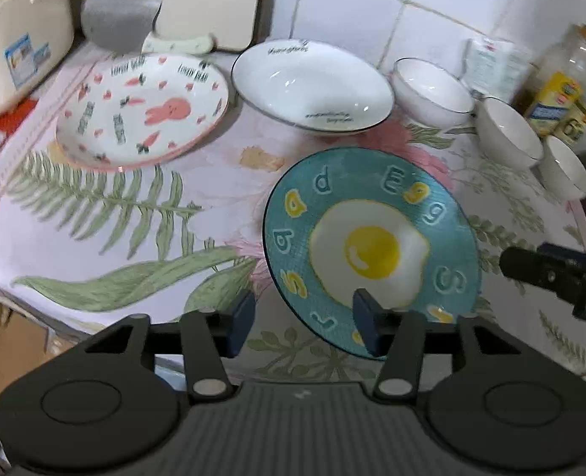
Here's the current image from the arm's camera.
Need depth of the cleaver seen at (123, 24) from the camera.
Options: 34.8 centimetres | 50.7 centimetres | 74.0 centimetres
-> 34.8 centimetres
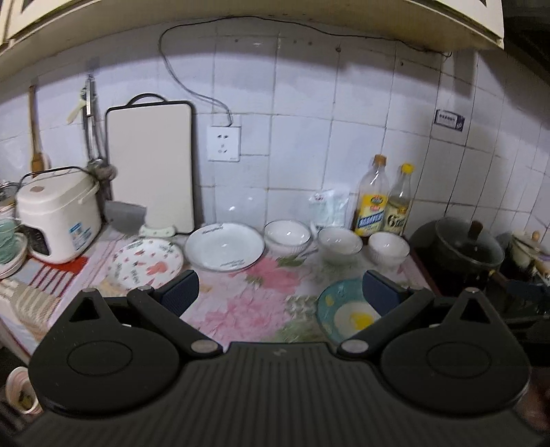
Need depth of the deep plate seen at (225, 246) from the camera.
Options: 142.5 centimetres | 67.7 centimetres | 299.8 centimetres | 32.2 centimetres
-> 67.7 centimetres
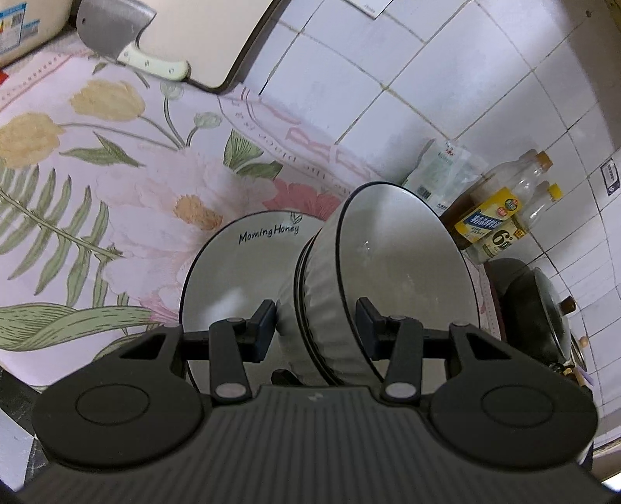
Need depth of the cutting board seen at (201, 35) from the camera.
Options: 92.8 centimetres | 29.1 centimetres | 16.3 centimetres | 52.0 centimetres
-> 29.1 centimetres
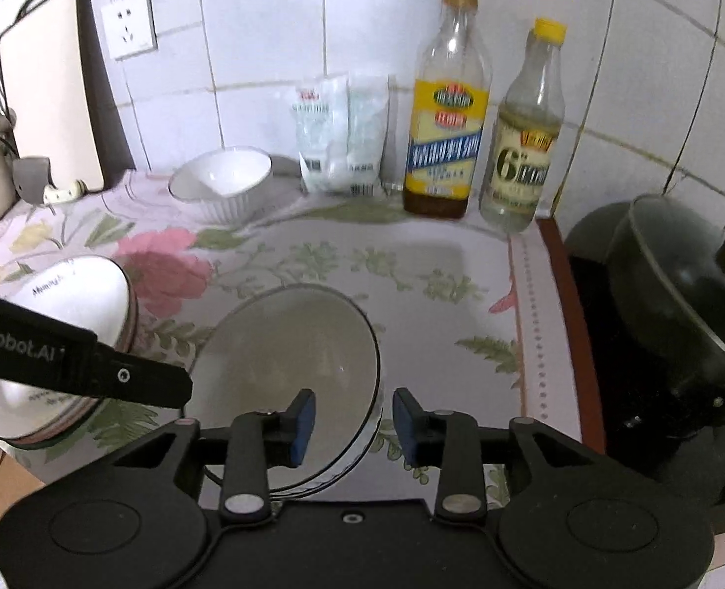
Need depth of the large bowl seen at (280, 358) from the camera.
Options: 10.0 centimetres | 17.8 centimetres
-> 17.8 centimetres
